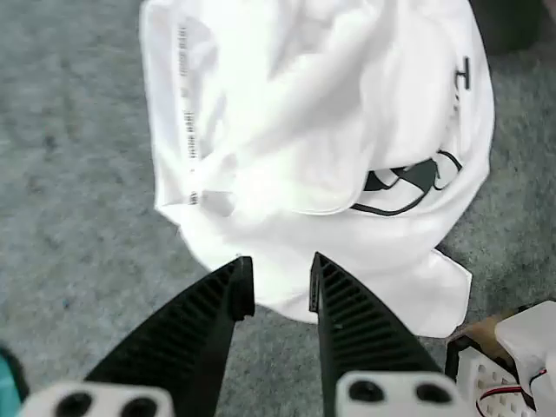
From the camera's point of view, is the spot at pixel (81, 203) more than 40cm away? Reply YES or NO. NO
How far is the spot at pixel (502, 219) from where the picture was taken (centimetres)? 25.8
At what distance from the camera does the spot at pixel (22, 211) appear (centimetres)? 25.4
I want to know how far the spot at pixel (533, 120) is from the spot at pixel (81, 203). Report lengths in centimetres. 29.8
